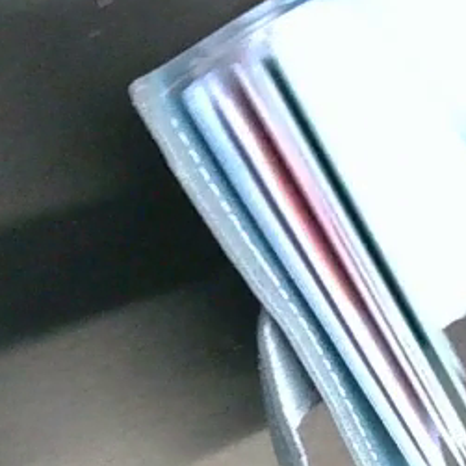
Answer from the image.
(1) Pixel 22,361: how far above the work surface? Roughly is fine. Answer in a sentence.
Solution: Pixel 22,361 is 0 cm above the work surface.
